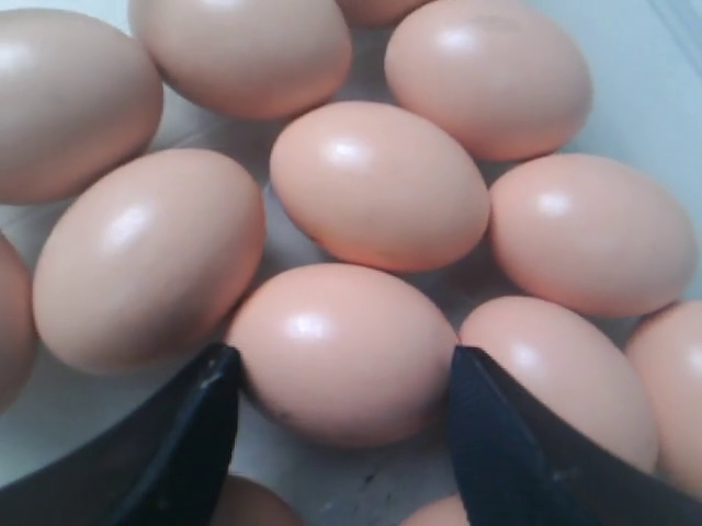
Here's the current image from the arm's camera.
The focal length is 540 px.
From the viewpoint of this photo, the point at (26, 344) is 10.8 centimeters away.
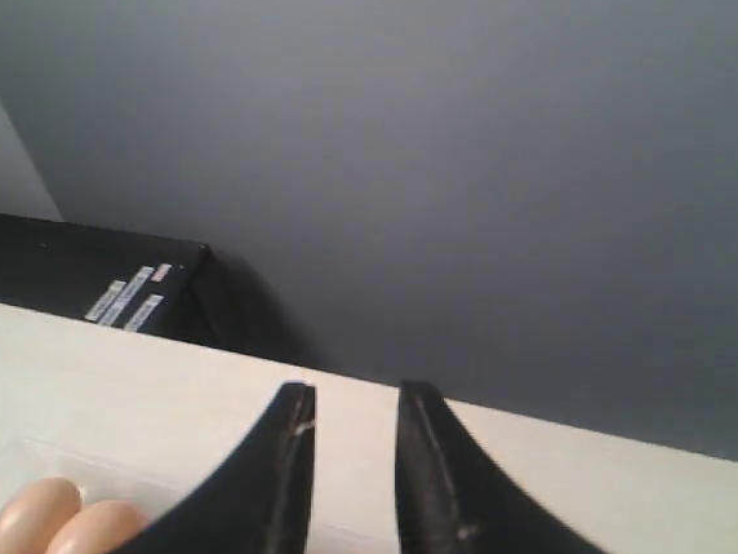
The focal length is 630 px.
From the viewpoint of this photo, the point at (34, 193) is 106.5 centimeters away.
